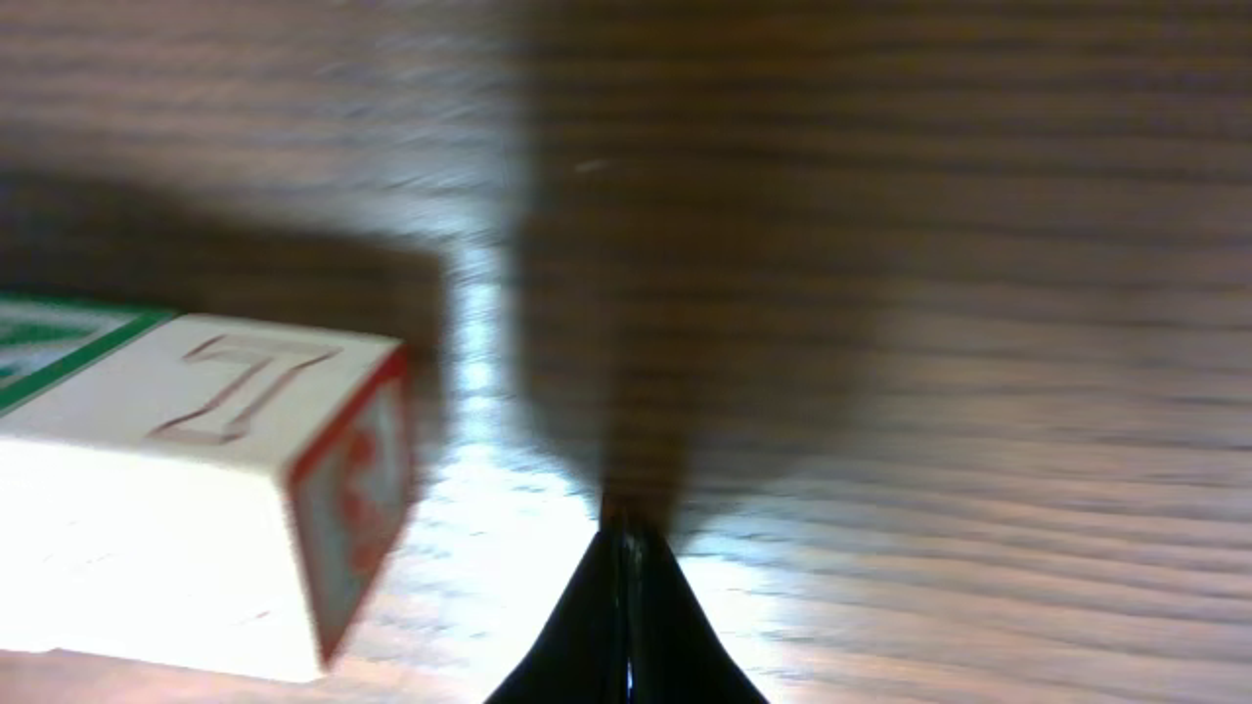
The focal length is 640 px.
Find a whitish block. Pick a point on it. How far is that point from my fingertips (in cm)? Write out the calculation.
Where the fingertips would meet: at (618, 582), depth ≈ 9.5 cm
Whitish block: at (206, 460), depth ≈ 6.2 cm
Forward = object depth - fingertip depth = 6.2 - 9.5 = -3.3 cm
Right of the fingertips ≈ -4.0 cm
Down from the fingertips ≈ -2.4 cm
Distance = √(forward² + right² + down²) = √((-3.3)² + (-4.0)² + (-2.4)²) = 5.7 cm
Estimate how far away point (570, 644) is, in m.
0.064
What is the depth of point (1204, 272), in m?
0.069
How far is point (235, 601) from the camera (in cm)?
6.8
